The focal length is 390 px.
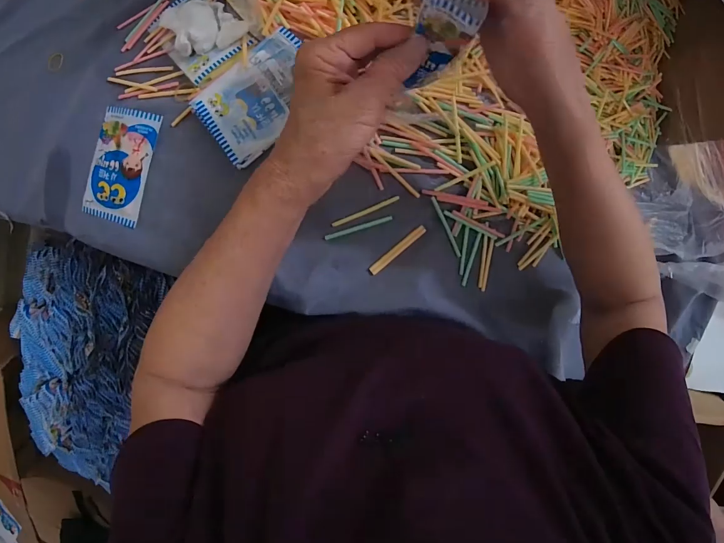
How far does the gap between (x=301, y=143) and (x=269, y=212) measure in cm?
4.9

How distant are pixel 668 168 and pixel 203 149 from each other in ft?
1.78

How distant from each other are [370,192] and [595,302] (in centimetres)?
22.3

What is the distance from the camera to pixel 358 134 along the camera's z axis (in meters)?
0.21

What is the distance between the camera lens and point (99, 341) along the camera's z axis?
1.589 ft

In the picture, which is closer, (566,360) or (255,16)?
(255,16)

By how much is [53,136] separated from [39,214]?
0.08m

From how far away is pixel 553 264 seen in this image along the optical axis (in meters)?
0.37

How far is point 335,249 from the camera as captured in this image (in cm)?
33.7

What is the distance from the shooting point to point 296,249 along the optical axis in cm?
33.4

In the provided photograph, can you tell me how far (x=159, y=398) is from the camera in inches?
9.89

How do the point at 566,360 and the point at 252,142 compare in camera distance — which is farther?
the point at 566,360

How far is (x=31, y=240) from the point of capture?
0.51 metres

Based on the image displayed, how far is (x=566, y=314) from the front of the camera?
382mm

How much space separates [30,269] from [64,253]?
0.08m

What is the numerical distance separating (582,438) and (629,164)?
13.43 inches

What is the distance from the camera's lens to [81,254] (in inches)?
18.51

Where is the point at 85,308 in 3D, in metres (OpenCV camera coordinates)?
(-0.417, 0.060, 0.475)

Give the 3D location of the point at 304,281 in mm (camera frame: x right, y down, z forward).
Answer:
(-50, 9, 335)

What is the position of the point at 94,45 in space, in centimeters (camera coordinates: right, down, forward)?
(-26.6, -22.6, 26.8)
